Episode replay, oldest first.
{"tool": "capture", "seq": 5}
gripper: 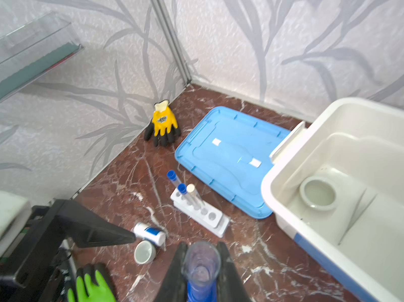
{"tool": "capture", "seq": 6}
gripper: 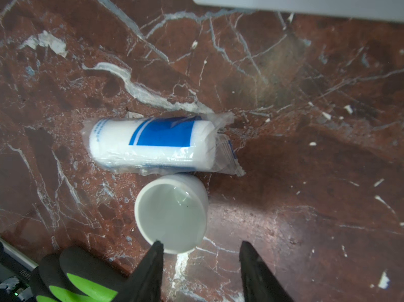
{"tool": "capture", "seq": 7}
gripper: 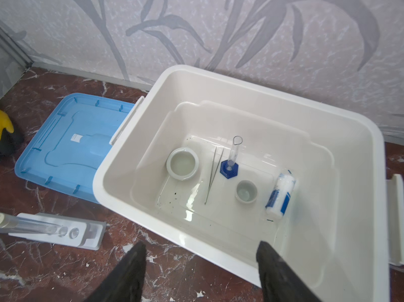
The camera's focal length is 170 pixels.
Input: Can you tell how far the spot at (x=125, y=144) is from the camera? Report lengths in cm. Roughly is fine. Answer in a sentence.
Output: The camera's distance to the spot at (x=125, y=144) comes out to 24 centimeters.
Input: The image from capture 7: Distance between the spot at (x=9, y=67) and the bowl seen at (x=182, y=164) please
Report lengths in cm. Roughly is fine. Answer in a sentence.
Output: The bowl seen at (x=182, y=164) lies at a distance from the spot at (x=9, y=67) of about 70 centimeters.
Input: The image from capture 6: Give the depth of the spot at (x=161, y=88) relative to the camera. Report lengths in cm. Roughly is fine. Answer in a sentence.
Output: Seen from the camera, the spot at (x=161, y=88) lies at a depth of 13 centimeters.
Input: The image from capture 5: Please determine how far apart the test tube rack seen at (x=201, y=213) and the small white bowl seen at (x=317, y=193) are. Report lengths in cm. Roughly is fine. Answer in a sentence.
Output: The distance separating the test tube rack seen at (x=201, y=213) and the small white bowl seen at (x=317, y=193) is roughly 27 centimeters.
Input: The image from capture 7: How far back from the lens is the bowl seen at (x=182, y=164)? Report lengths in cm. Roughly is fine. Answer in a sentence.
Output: From where the picture was taken, the bowl seen at (x=182, y=164) is about 39 centimeters away.
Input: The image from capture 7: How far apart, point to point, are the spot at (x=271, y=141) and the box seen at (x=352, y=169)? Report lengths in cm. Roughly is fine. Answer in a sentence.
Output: The spot at (x=271, y=141) and the box seen at (x=352, y=169) are 13 centimeters apart.
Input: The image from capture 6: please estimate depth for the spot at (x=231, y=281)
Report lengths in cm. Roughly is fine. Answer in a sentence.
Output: The photo places the spot at (x=231, y=281) at a depth of 14 centimeters.
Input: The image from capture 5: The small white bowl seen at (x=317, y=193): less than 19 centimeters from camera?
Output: No
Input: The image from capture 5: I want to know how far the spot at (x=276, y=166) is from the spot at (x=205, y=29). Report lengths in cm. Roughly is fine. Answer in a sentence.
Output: The segment joining the spot at (x=276, y=166) and the spot at (x=205, y=29) has a length of 52 centimeters.
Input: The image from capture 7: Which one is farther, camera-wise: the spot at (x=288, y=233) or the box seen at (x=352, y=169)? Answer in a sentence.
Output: Looking at the spot at (x=288, y=233) and the box seen at (x=352, y=169), the one further back is the spot at (x=288, y=233).
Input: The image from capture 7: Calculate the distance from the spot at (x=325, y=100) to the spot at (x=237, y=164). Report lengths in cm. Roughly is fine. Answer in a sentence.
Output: Measured point to point, the spot at (x=325, y=100) and the spot at (x=237, y=164) are 26 centimeters apart.
